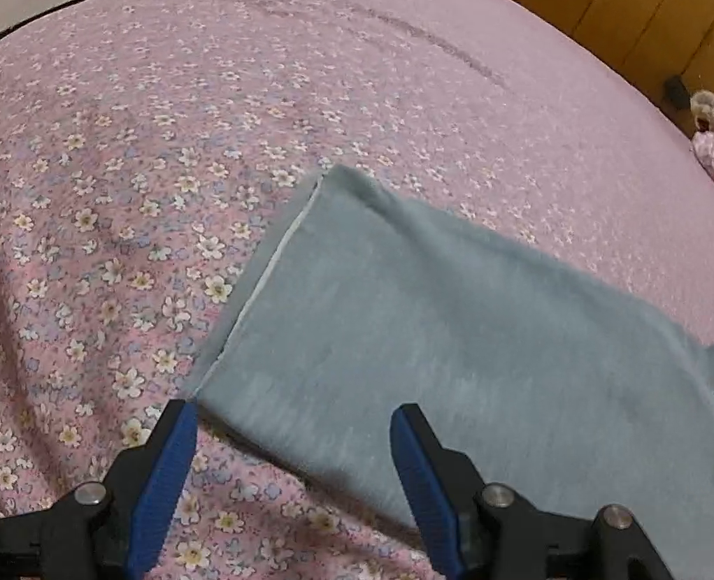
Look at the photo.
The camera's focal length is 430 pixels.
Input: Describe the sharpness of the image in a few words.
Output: Slightly soft and grainy
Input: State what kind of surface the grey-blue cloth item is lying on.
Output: Pink floral fabric
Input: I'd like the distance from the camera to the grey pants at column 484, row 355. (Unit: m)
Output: 0.197
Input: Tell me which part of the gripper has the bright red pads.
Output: The pads aren't red; the blue pads are on the inner sides of the gripper's two black fingers.
